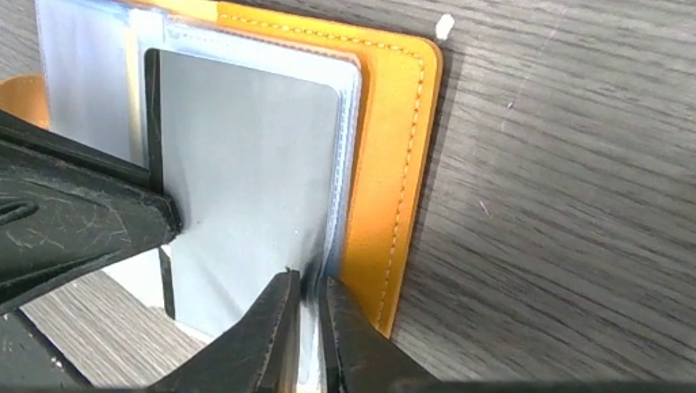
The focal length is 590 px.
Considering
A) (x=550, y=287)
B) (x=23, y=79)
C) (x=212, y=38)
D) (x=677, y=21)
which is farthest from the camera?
(x=23, y=79)

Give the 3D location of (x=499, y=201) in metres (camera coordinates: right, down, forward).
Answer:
(0.031, 0.001, 0.122)

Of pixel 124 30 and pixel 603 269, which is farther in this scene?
pixel 124 30

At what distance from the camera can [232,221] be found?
159mm

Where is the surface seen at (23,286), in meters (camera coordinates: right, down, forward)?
(-0.088, 0.024, 0.152)

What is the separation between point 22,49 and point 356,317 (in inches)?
7.99

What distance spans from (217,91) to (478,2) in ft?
0.224

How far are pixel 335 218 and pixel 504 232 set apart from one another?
1.55 inches

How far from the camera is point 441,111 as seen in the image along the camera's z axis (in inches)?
4.97

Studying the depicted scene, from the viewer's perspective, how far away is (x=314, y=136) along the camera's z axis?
0.453 ft

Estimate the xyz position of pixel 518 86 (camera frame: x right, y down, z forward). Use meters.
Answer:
(0.032, -0.021, 0.115)

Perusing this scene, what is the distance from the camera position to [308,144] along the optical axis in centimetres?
13.9

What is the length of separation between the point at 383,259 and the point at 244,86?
54 mm

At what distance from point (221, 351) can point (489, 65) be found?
74 millimetres

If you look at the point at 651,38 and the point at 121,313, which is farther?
the point at 121,313

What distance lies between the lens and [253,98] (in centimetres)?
14.5

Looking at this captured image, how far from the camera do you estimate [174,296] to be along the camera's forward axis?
7.24 inches

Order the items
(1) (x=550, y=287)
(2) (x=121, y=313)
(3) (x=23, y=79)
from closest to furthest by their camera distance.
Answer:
(1) (x=550, y=287) → (3) (x=23, y=79) → (2) (x=121, y=313)

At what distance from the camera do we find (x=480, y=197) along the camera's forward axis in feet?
0.408

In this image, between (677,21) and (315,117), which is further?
(315,117)

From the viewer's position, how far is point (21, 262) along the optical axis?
0.497 feet

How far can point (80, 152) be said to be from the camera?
15.6 cm
